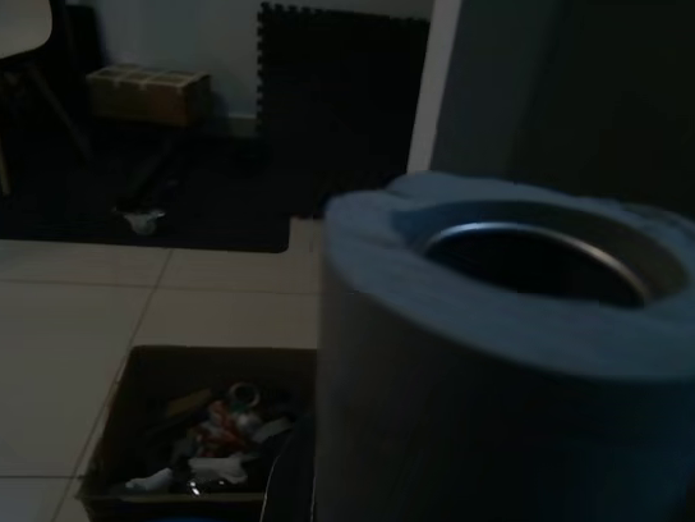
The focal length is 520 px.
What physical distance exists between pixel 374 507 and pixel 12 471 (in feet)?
3.29

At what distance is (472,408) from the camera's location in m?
0.07

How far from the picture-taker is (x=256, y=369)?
91.4cm

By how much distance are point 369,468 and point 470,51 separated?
2.081 ft

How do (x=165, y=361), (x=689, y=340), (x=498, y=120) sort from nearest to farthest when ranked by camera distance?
1. (x=689, y=340)
2. (x=498, y=120)
3. (x=165, y=361)

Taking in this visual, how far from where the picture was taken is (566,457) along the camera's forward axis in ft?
0.22

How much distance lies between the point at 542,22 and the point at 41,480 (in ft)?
3.26

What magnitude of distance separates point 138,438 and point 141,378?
0.10m

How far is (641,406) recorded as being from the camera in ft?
0.20

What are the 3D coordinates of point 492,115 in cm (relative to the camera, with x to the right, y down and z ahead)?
(18.7, -18.6, 66.5)

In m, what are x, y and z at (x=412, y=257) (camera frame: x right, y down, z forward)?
(0.009, 0.000, 0.072)

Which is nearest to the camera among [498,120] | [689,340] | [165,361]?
[689,340]

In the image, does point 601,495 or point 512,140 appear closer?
point 601,495

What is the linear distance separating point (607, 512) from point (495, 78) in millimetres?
642

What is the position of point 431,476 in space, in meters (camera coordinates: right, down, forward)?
(0.012, 0.030, 0.071)

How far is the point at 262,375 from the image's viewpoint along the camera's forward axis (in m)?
0.92

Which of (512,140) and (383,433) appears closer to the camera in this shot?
(383,433)

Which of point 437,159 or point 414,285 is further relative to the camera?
point 437,159

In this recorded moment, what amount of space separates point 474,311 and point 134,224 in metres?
1.52

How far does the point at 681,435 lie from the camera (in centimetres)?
6.4

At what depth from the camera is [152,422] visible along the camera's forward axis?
90.4cm

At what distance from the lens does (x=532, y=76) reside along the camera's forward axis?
2.076ft

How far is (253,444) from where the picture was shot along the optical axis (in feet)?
2.78
